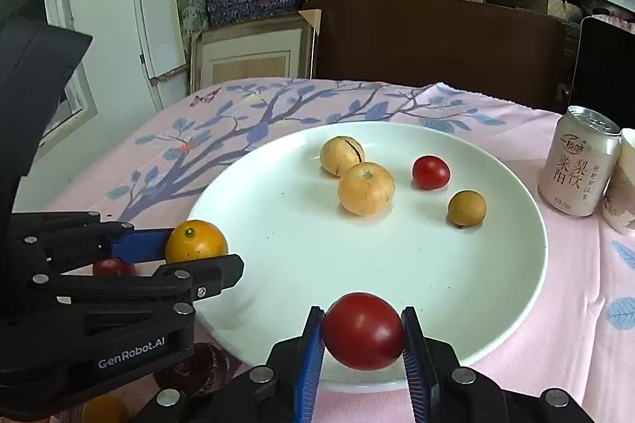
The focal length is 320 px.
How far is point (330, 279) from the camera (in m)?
0.203
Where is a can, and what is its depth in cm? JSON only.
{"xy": [584, 150], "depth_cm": 20.2}
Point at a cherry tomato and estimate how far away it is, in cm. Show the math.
Pixel: (431, 173)
Opposite edges: (412, 172), (450, 172)
Span in the image = 450 - 412 = 38 px
Actual span: about 3.1 cm
Depth = focal length * actual span / span in the image = 320 * 3.1 / 38 = 26.1 cm
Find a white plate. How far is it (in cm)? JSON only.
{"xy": [470, 284], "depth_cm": 19.3}
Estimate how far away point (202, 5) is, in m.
1.049
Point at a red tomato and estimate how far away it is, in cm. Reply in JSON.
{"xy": [362, 332], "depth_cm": 10.0}
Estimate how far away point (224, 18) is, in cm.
108.6
